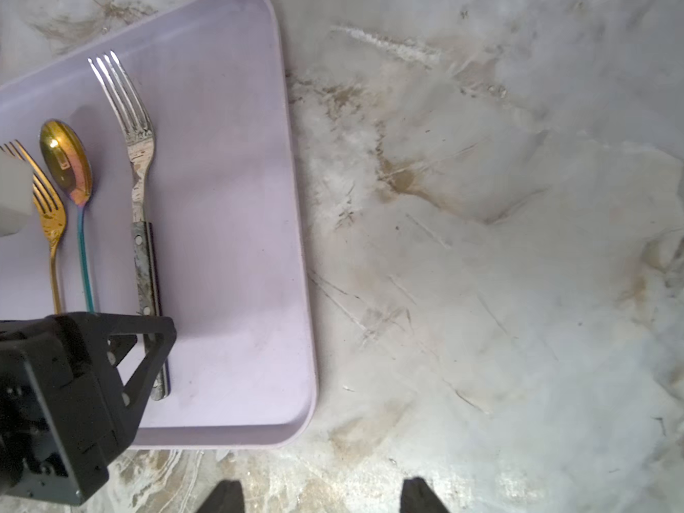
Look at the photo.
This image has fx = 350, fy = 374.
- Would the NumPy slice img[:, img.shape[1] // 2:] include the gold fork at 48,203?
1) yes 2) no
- 2
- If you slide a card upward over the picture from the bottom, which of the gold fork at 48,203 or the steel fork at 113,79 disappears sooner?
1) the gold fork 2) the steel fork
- 1
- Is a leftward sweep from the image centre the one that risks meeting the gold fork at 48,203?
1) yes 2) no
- 1
